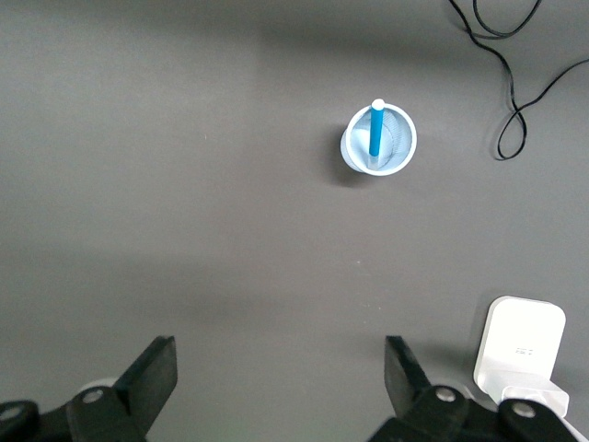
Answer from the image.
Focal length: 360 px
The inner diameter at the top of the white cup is 0.082m.
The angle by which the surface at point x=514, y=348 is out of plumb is 89°.
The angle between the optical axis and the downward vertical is 8°.
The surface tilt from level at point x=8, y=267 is 0°.
